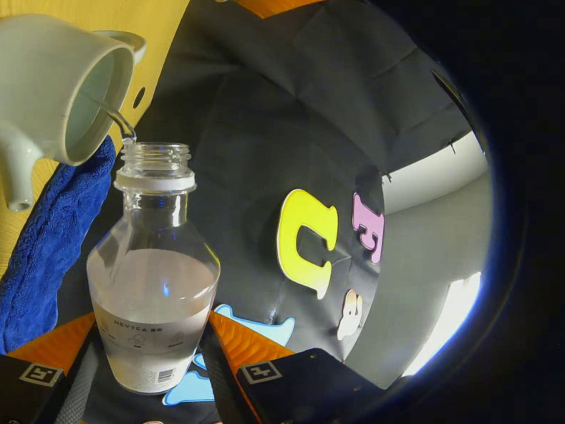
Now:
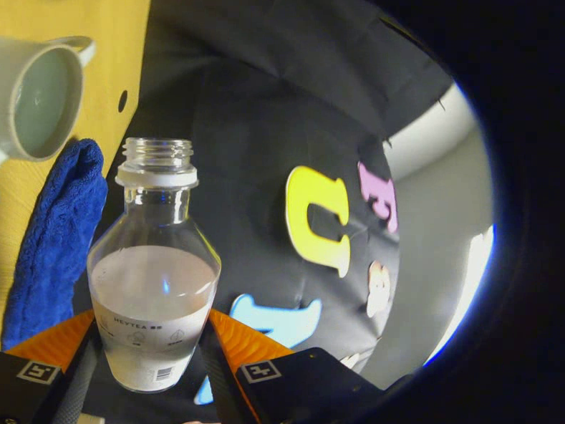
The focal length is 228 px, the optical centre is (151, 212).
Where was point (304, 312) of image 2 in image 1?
[277, 328]
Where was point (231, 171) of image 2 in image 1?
[232, 183]
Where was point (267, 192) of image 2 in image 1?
[263, 208]
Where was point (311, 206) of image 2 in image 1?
[302, 228]
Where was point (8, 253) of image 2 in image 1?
[6, 240]
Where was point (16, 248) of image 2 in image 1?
[15, 235]
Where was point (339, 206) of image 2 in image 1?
[328, 232]
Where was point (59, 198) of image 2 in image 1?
[66, 189]
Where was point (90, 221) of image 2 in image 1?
[89, 214]
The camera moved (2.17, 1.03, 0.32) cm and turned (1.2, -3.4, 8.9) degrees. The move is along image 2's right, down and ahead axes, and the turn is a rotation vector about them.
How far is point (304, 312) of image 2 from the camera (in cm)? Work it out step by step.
Match in image 1: (277, 328)
Lens distortion: too large to triangulate
Estimated depth ~ 41.0 cm
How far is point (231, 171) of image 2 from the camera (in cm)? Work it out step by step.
Match in image 1: (232, 183)
Lens distortion: too large to triangulate
Estimated depth ~ 52.3 cm
